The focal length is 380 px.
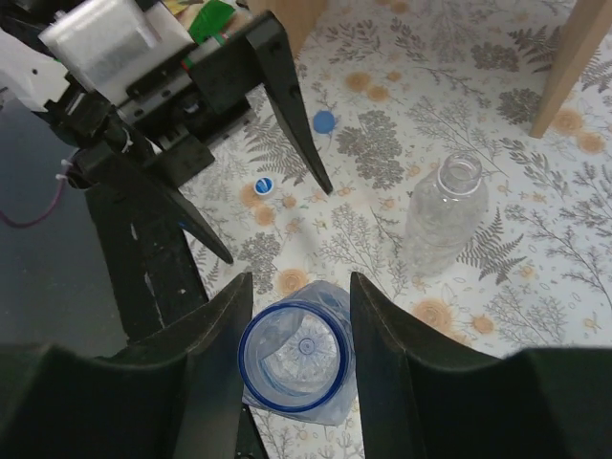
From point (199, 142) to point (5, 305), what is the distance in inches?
20.06

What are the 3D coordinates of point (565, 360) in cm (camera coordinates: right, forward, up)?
(2.4, 3.4, -1.2)

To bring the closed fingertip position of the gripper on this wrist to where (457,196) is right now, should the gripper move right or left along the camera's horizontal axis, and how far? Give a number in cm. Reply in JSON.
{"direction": "right", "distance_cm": 11.3}

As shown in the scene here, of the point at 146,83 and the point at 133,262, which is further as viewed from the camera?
the point at 133,262

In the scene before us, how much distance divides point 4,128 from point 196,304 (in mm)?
566

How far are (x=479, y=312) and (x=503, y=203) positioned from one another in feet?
0.461

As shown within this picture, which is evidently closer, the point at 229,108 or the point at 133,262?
the point at 229,108

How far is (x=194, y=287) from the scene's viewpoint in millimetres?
511

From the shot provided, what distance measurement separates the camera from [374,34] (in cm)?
60.2

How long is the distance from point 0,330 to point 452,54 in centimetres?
78.7

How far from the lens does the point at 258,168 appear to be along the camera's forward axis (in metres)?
0.554

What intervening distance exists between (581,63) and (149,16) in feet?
1.318

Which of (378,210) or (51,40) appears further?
(378,210)

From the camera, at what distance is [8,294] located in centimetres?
57.0

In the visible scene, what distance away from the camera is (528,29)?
0.545 metres

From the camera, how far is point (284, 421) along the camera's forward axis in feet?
1.394

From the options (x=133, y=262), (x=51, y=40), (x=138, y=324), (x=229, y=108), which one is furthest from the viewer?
(x=133, y=262)

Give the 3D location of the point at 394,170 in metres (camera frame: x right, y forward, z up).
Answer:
(0.119, 0.507, 0.085)

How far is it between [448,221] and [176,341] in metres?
0.264

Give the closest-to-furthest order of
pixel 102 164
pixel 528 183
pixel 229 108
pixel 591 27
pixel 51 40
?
pixel 51 40 < pixel 102 164 < pixel 229 108 < pixel 591 27 < pixel 528 183

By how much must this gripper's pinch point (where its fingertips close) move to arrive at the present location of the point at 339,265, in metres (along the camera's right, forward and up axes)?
(0.044, 0.327, -0.021)

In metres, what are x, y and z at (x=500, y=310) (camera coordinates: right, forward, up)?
(0.218, 0.419, -0.086)

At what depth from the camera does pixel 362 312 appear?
106 millimetres

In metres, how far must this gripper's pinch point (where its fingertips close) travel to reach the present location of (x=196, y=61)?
0.151

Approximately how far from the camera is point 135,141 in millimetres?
614

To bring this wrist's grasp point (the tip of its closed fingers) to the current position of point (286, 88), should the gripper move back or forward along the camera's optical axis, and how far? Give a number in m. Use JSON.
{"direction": "forward", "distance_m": 0.093}

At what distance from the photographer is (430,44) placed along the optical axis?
571mm
